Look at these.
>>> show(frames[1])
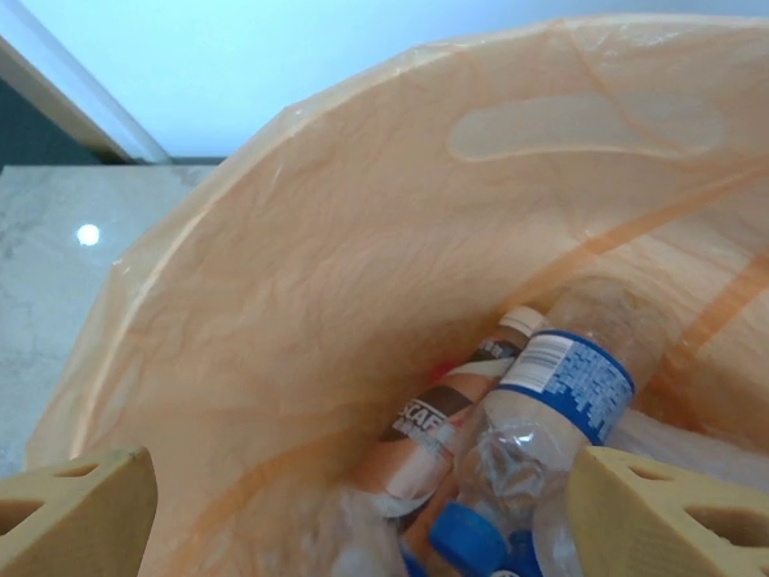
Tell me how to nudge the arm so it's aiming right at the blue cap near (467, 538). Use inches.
1.7 inches to the right; 4.6 inches down.

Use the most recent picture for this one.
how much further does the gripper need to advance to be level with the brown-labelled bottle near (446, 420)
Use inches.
5.6 inches.

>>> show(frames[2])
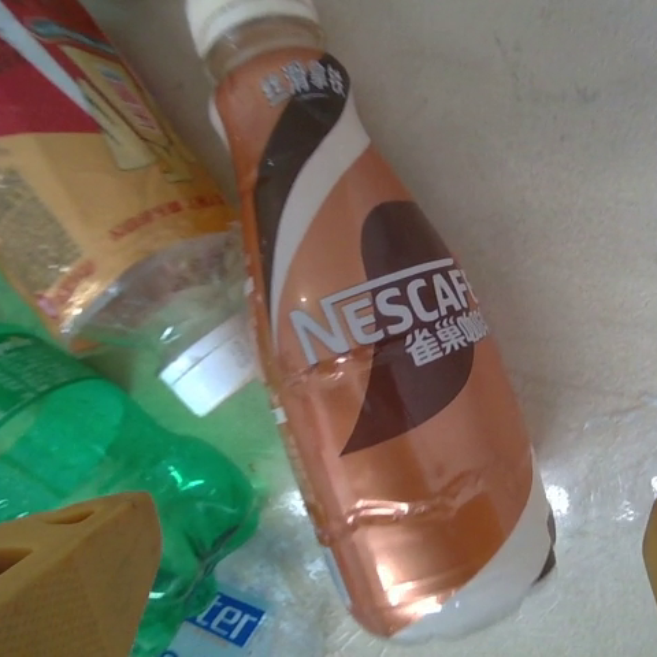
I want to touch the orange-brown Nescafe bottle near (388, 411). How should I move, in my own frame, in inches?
0.1 inches to the left; 0.3 inches up; 0.9 inches forward.

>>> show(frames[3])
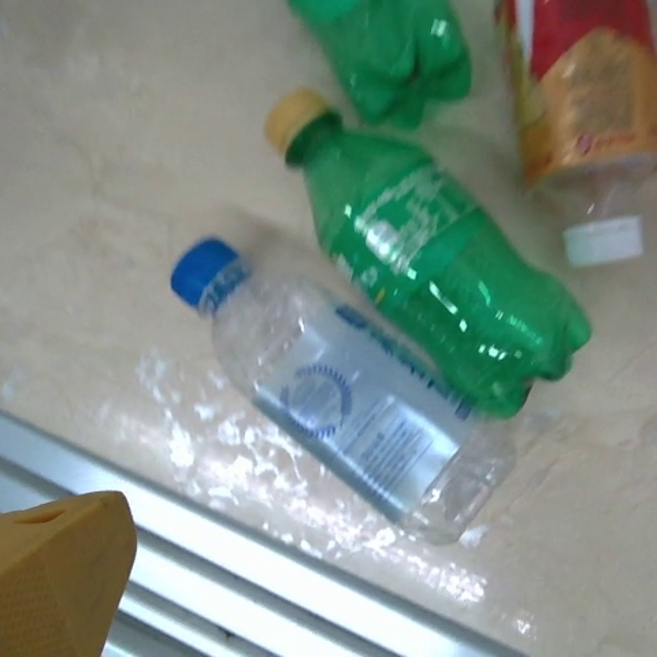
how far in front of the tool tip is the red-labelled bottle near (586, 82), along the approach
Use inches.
5.8 inches.

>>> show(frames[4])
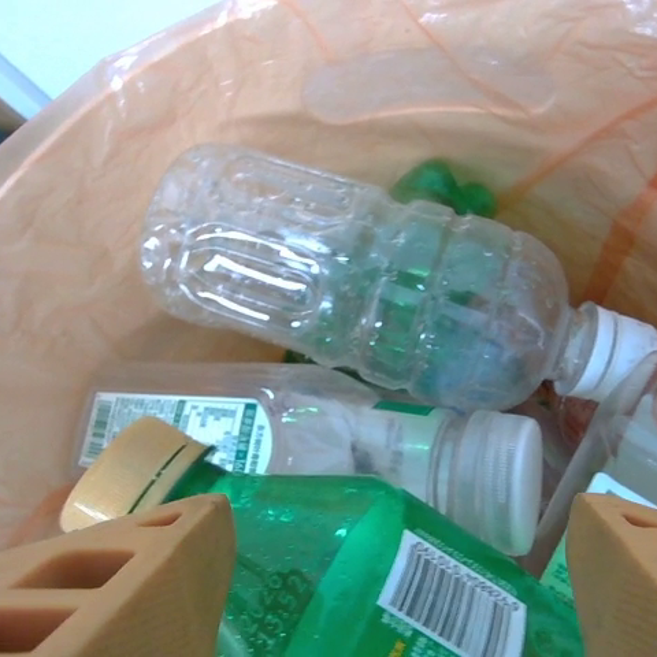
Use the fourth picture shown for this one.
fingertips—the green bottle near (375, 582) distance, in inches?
0.9 inches.

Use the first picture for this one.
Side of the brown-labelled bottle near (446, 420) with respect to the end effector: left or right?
Right.

